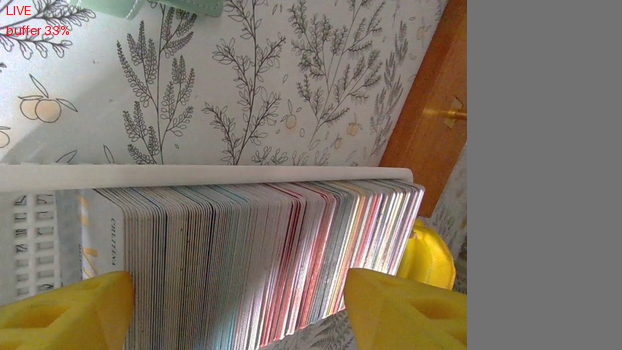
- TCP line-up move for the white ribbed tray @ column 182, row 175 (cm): left 2.1, then up 2.6
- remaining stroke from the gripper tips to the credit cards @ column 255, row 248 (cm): 2.6
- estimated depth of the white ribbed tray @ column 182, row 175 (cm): 10.8
